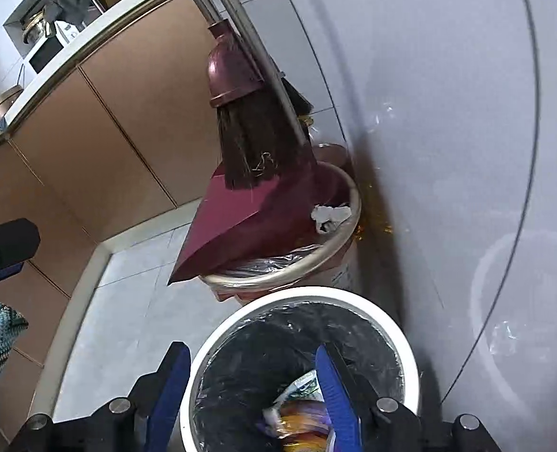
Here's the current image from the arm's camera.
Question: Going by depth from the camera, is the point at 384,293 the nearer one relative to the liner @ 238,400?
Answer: No.

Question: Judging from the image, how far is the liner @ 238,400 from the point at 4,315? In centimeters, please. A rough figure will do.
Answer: It's about 34 centimeters.

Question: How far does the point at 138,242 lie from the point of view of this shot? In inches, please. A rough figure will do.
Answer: About 44 inches.

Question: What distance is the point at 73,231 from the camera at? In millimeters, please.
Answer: Approximately 991 millimeters.

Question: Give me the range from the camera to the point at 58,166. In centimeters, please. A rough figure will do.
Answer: Looks like 86 centimeters.

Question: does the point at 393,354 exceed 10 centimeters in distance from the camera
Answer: Yes.

